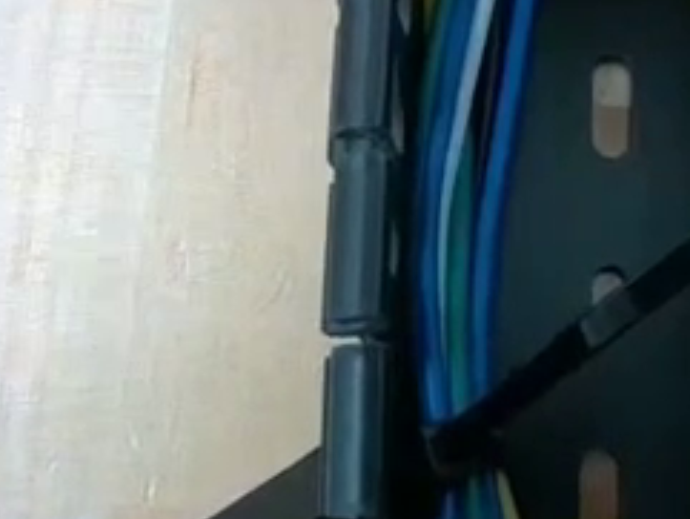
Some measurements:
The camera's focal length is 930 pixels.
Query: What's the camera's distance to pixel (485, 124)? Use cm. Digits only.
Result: 9.9
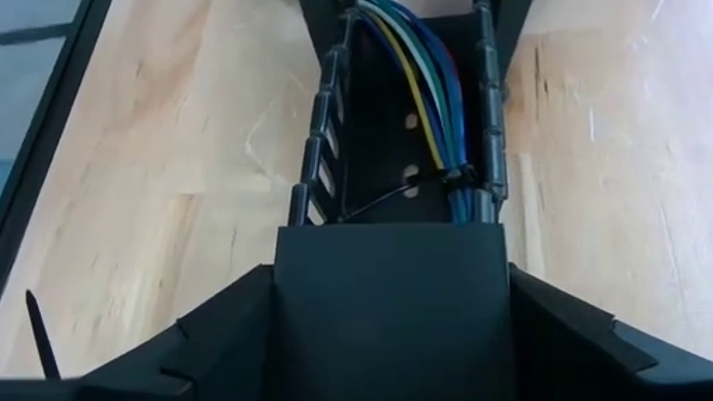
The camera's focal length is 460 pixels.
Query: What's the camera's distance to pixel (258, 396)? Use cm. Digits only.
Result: 8.4
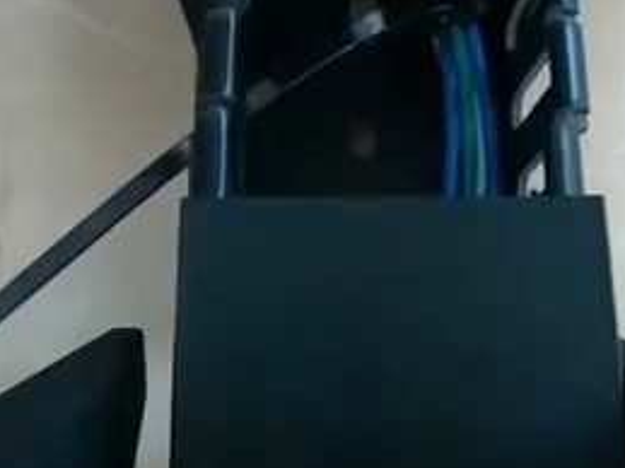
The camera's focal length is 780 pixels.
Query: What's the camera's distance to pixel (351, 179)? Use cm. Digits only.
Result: 13.6
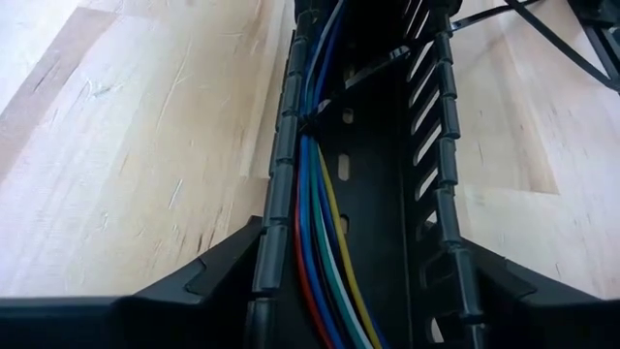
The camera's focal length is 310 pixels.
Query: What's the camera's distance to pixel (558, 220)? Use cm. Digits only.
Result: 12.5
